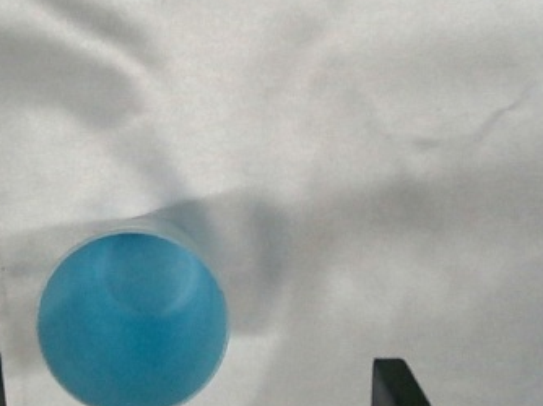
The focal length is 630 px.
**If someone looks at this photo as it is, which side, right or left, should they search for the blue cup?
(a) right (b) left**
b

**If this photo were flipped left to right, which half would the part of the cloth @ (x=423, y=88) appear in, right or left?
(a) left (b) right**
a

